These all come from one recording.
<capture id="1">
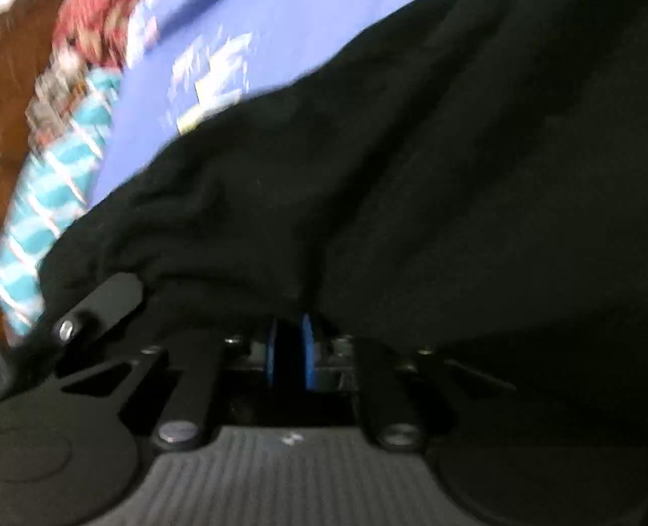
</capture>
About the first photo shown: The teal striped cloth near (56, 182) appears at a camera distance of 499 millimeters.
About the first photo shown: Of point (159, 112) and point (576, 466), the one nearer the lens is point (576, 466).
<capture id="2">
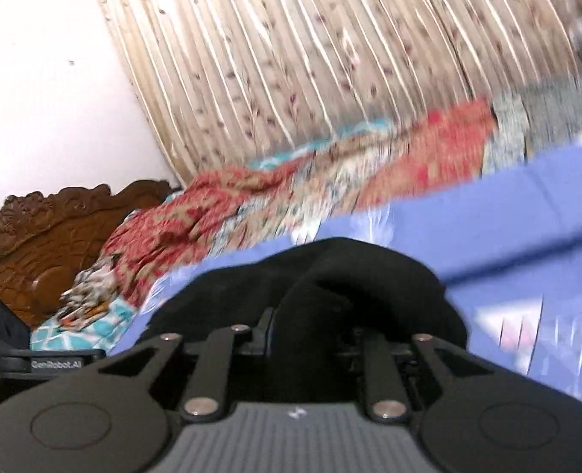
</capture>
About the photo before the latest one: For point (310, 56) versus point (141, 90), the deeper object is point (141, 90).
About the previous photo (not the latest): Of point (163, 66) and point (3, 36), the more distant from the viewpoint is point (3, 36).
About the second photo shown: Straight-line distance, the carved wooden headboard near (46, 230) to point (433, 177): 1222 millimeters.
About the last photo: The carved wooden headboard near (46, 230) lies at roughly 932 millimeters from the camera.
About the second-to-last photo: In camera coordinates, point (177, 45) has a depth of 487 millimeters.
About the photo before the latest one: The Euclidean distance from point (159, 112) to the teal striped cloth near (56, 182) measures 250 millimeters.
